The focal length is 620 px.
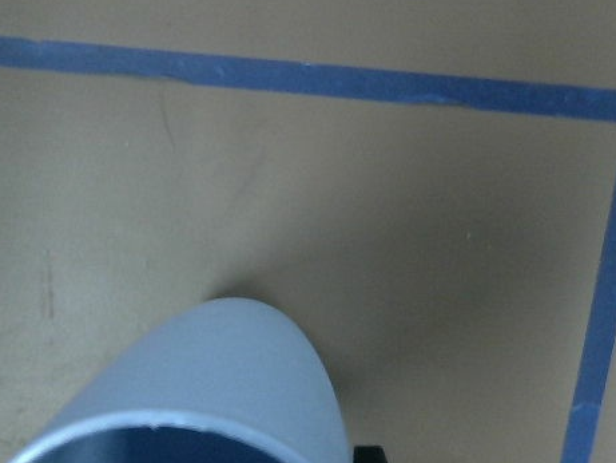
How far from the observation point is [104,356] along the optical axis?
22.1 centimetres

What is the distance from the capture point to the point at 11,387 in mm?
226

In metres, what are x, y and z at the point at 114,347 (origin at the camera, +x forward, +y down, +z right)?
(0.220, 0.042, -0.070)

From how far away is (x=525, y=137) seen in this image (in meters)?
0.197

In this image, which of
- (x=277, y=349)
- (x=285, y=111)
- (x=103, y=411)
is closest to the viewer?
(x=103, y=411)

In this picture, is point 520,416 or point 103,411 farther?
point 520,416

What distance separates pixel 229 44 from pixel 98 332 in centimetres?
11.0

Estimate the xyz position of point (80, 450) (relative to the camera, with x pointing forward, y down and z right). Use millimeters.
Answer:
(158, 57, -59)

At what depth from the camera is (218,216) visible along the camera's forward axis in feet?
0.687

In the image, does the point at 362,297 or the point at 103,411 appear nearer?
the point at 103,411

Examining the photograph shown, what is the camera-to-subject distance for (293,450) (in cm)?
11.8

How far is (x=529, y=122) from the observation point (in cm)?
19.7

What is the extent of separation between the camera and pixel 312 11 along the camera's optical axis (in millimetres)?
195

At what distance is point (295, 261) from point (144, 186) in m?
0.057

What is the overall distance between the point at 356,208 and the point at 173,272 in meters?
0.067

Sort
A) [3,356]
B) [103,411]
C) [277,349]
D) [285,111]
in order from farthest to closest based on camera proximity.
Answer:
[3,356]
[285,111]
[277,349]
[103,411]

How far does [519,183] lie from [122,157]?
0.131 m

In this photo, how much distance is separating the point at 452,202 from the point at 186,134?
9.0 centimetres

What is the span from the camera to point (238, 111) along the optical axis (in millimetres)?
203

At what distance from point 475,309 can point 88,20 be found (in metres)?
0.158

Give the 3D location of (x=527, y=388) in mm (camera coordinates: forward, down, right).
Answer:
(212, 54, 76)

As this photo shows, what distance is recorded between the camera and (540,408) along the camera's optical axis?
21.3 cm
